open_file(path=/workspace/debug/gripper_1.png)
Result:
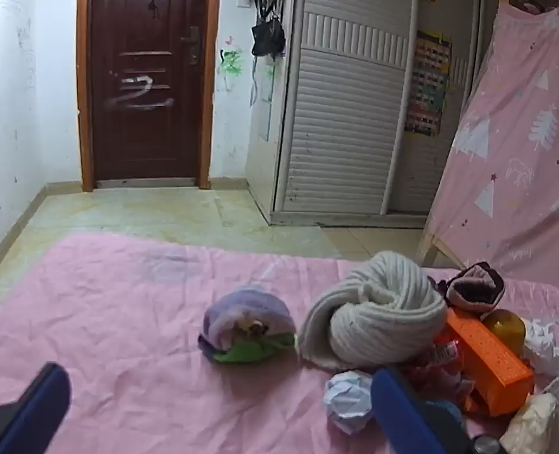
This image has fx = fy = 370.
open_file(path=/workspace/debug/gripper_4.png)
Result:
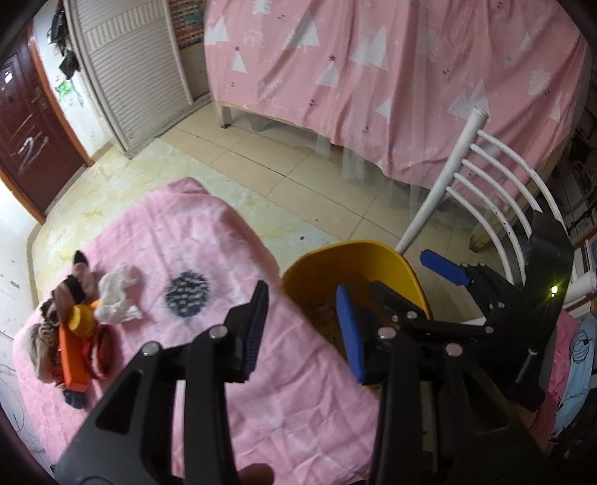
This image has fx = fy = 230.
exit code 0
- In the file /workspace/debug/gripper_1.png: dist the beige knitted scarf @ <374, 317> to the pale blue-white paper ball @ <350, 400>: 0.04 m.
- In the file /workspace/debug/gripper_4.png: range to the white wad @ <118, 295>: 0.18 m.
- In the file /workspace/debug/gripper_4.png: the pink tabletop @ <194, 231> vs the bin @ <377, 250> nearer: The pink tabletop.
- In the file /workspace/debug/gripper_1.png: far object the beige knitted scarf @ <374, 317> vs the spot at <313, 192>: The spot at <313, 192>.
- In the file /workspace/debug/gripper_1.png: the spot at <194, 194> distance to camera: 2.43 m.
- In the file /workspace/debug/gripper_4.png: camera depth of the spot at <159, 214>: 0.25 m.
